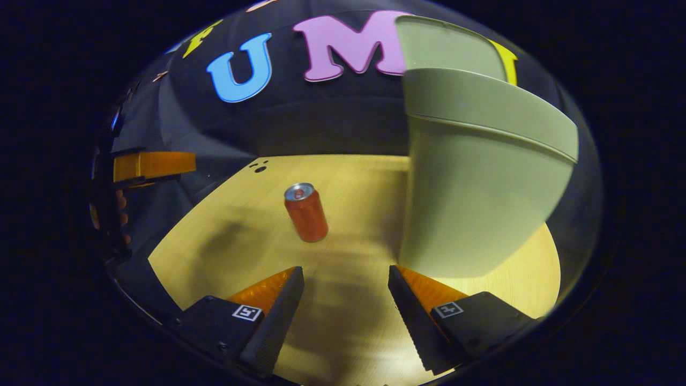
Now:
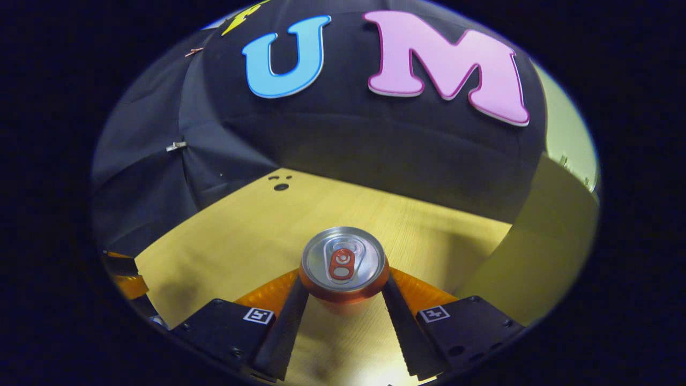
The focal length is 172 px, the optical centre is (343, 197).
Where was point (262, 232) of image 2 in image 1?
[251, 199]
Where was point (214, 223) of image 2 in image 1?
[213, 206]
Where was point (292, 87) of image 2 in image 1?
[253, 90]
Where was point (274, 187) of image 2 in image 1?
[255, 171]
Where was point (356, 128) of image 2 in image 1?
[305, 110]
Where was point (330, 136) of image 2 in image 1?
[289, 120]
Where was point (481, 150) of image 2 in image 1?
[401, 102]
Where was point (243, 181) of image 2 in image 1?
[229, 176]
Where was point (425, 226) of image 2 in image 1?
[377, 170]
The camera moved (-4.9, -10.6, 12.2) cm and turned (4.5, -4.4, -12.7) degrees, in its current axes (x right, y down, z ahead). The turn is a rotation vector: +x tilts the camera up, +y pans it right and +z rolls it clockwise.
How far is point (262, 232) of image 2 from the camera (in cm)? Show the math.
Same point in image 1: (251, 199)
Lens distortion: too large to triangulate
Depth by eye ≈ 37.1 cm
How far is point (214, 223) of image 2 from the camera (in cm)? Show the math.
Same point in image 1: (213, 206)
Lens distortion: too large to triangulate
Depth by eye ≈ 38.5 cm
